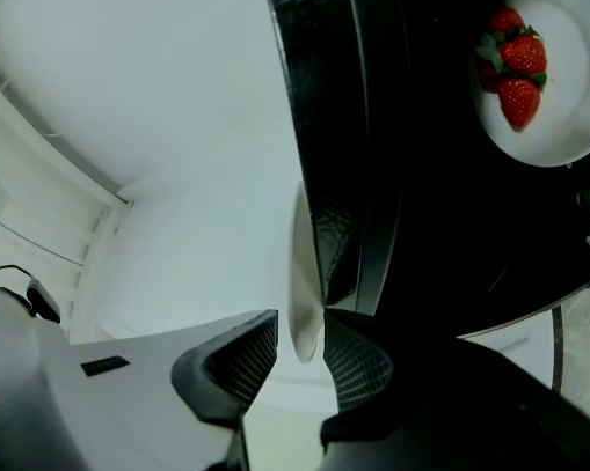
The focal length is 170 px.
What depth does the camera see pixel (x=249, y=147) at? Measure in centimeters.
Maybe 75.8 centimetres.

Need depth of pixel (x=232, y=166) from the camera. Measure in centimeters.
85.3 centimetres.

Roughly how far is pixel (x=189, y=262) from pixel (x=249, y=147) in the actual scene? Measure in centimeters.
Around 62.0 centimetres.

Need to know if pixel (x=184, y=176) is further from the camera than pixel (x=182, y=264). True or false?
true

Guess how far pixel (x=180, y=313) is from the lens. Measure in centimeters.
Looks like 68.2 centimetres.

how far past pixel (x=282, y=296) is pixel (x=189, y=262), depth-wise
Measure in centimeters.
Pixel (x=189, y=262) is 16.4 centimetres farther back.

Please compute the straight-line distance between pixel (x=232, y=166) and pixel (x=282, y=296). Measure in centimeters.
Close to 69.3 centimetres.

